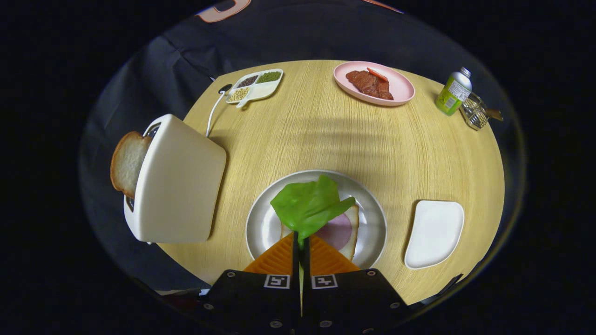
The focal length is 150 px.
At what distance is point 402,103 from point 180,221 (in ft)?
1.635

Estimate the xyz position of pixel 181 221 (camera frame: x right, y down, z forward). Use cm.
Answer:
(-19.4, 8.7, 17.5)

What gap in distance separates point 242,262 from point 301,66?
63.0 centimetres

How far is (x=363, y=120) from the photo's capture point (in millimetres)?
271

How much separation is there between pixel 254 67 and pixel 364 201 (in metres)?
0.669

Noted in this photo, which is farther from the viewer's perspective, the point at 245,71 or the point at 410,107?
the point at 245,71

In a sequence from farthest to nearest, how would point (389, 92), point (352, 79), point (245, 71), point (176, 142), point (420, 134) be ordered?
point (245, 71) > point (352, 79) > point (389, 92) > point (420, 134) > point (176, 142)

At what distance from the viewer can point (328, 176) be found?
221mm

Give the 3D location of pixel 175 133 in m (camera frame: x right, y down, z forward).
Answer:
(-0.179, -0.065, 0.151)

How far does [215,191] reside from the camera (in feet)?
0.834

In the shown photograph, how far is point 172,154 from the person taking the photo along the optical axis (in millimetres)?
153

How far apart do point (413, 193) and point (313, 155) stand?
0.193m

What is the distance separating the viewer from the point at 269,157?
0.278 meters

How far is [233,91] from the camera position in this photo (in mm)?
369

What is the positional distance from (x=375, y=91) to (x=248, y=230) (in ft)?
1.253

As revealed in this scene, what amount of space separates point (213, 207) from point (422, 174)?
39.4cm

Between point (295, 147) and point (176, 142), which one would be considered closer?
point (176, 142)

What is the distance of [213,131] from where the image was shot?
1.113 feet

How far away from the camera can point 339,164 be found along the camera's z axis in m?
0.250

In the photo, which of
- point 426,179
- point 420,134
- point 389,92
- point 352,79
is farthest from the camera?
point 352,79

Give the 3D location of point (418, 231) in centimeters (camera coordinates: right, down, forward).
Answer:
(19.2, 11.0, 18.1)

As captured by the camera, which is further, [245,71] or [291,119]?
[245,71]

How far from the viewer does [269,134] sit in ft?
0.973
